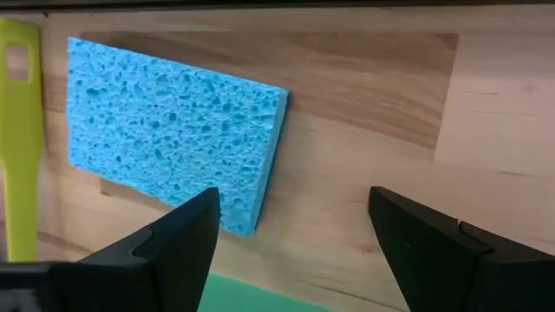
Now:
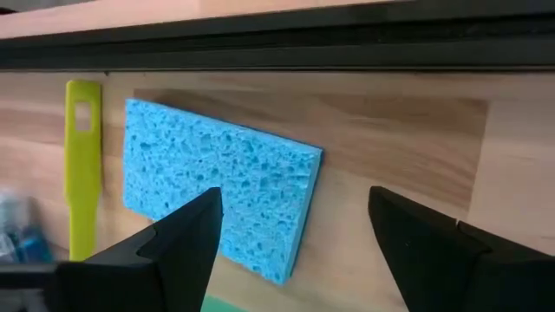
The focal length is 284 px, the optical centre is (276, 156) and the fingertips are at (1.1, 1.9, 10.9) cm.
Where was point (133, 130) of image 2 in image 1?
[77, 74]
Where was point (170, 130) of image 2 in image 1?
[121, 72]
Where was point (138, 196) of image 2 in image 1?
[85, 151]
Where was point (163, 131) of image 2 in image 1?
[113, 73]
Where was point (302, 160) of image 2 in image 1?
[267, 98]
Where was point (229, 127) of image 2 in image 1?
[187, 67]
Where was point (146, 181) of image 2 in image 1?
[94, 133]
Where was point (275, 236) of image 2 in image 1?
[238, 184]
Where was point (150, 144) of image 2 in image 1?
[98, 89]
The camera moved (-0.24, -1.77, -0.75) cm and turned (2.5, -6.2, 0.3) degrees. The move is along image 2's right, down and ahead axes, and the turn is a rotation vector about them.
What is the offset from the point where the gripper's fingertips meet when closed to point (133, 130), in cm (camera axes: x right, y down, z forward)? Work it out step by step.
Match in image 1: (77, 74)
Lens distortion: small
Without the rotation = (77, 74) rotated by (-2.5, 6.2, -0.3) degrees = (121, 93)
Parallax in y = 93 − 130 = -37 px
Pixels from centre = 93 − 156 = -63 px
Depth = (focal length × move down − pixels from centre × move ahead) ÷ parallax = (284 × (-1.77) − (-63) × (-0.75)) ÷ (-37) = (-502.68 − 47.25) ÷ (-37) = -549.93 ÷ (-37) = 14.9 cm
Right of the camera = (x − centre x) × depth ÷ focal length = (133 − 276) × 14.9 ÷ 284 = -7.5 cm
Down from the camera = (y − centre y) × depth ÷ focal length = (130 − 156) × 14.9 ÷ 284 = -1.4 cm
From the fingertips = (right, down, depth) − fingertips = (-7.5, -1.4, 14.9) − (1.1, 1.9, 10.9) = (-8.6, -3.3, 4.0) cm
Between the fingers? no
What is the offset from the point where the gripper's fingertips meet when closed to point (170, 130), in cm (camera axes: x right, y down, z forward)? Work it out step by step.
Match in image 1: (121, 72)
Lens distortion: small
Without the rotation = (121, 72) rotated by (-2.5, 6.2, -0.3) degrees = (160, 90)
Parallax in y = 90 − 130 = -40 px
Pixels from centre = 90 − 156 = -66 px
Depth = (focal length × move down − pixels from centre × move ahead) ÷ parallax = (284 × (-1.77) − (-66) × (-0.75)) ÷ (-40) = (-502.68 − 49.5) ÷ (-40) = -552.18 ÷ (-40) = 13.8 cm
Right of the camera = (x − centre x) × depth ÷ focal length = (170 − 276) × 13.8 ÷ 284 = -5.2 cm
Down from the camera = (y − centre y) × depth ÷ focal length = (130 − 156) × 13.8 ÷ 284 = -1.3 cm
From the fingertips = (right, down, depth) − fingertips = (-5.2, -1.3, 13.8) − (1.1, 1.9, 10.9) = (-6.3, -3.2, 2.9) cm
Between the fingers? no
